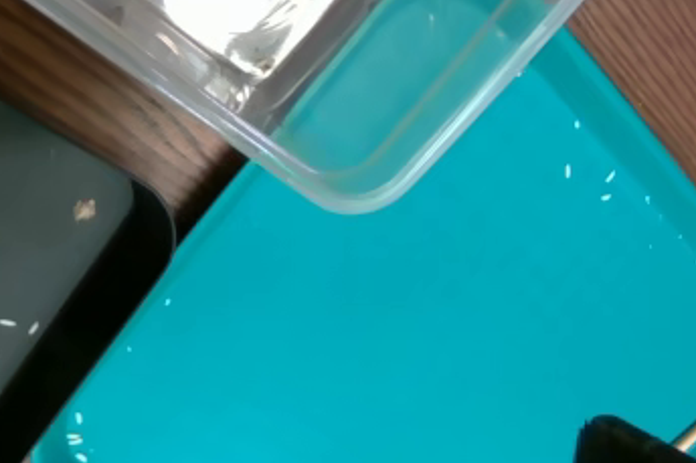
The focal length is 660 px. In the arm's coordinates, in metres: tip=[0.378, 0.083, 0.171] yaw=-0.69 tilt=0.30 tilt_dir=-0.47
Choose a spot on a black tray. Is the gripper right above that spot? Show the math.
Black tray: at (3, 257)
Where the gripper would land: (128, 125)
Offset right in the picture ≈ -0.052 m
Offset up in the picture ≈ -0.049 m
Picture right, in the arm's axes = (cos(yaw), sin(yaw)) = (cos(-0.69), sin(-0.69)) = (0.771, -0.637)
Picture up, in the arm's axes = (-sin(yaw), cos(yaw)) = (0.637, 0.771)
Move = offset right × picture right + offset up × picture up = -0.052 × (0.771, -0.637) + (-0.049) × (0.637, 0.771) = (-0.071, -0.005) m
Goal = tip + move = (0.378, 0.083) + (-0.071, -0.005) = (0.307, 0.078) m
Length of the move = √((-0.071)² + (-0.005)²) = 0.071 m
Lined up (within 0.02 m)? 0.071 ≥ 0.02, so no
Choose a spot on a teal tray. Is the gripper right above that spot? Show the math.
Teal tray: at (363, 366)
Where the gripper would land: (128, 125)
Offset right in the picture ≈ 0.108 m
Offset up in the picture ≈ -0.133 m
Picture right, in the arm's axes = (cos(yaw), sin(yaw)) = (cos(-0.69), sin(-0.69)) = (0.771, -0.637)
Picture up, in the arm's axes = (-sin(yaw), cos(yaw)) = (0.637, 0.771)
Move = offset right × picture right + offset up × picture up = 0.108 × (0.771, -0.637) + (-0.133) × (0.637, 0.771) = (-0.001, -0.171) m
Goal = tip + move = (0.378, 0.083) + (-0.001, -0.171) = (0.377, -0.088) m
Length of the move = √((-0.001)² + (-0.171)²) = 0.171 m
Lined up (within 0.02 m)? 0.171 ≥ 0.02, so no
